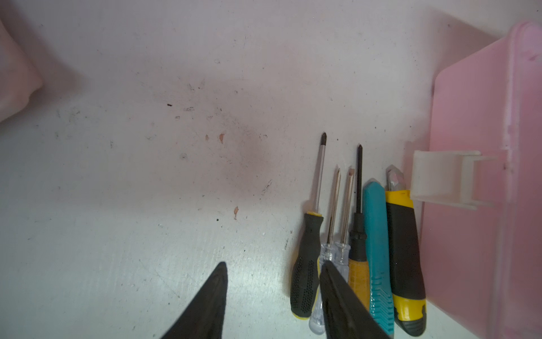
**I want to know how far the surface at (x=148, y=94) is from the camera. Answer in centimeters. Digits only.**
15.7

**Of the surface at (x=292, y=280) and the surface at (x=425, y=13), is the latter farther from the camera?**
yes

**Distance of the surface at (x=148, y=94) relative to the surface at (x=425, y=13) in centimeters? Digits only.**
31.9

